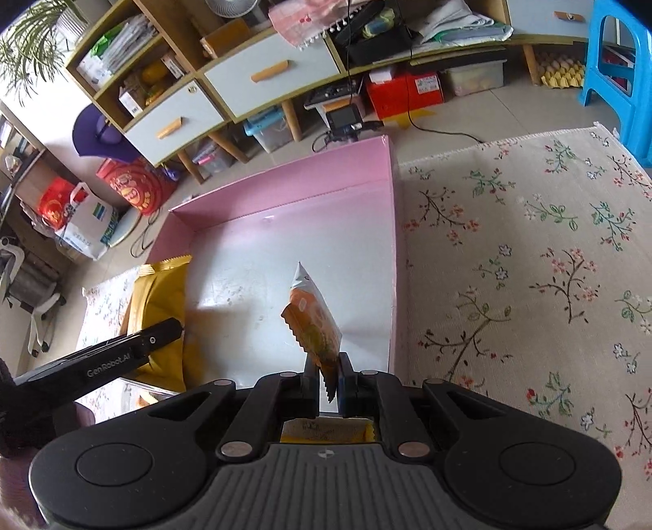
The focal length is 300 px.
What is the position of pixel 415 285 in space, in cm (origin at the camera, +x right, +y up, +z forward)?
(5.6, 0.2, 18.8)

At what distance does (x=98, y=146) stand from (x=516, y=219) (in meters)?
1.292

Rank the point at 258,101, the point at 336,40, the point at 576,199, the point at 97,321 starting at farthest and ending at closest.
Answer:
the point at 258,101 > the point at 336,40 > the point at 97,321 > the point at 576,199

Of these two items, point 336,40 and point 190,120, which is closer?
point 336,40

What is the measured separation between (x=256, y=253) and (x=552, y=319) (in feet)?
0.764

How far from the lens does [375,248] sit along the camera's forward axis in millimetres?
212

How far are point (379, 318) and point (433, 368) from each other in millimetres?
46

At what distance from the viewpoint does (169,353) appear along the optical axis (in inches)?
8.02

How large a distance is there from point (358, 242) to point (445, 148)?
0.623 m

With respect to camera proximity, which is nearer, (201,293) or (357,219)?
(357,219)

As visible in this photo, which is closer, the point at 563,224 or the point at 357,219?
the point at 563,224

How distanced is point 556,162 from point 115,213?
5.926 ft

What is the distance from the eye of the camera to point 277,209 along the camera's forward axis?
278 millimetres

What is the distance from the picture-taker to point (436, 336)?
16.7 cm

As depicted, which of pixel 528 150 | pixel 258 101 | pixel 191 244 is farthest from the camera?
pixel 258 101

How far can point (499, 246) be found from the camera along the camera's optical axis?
17.5 cm

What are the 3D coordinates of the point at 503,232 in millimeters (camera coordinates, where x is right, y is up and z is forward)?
(119, 38, 178)

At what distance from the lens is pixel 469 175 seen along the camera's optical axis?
211 mm

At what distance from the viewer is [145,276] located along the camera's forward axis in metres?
0.237

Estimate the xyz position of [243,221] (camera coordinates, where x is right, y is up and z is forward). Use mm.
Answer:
(-84, 67, 291)

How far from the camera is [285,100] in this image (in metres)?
0.794

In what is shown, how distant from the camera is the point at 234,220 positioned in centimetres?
30.0

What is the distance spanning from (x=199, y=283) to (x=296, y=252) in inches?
4.30
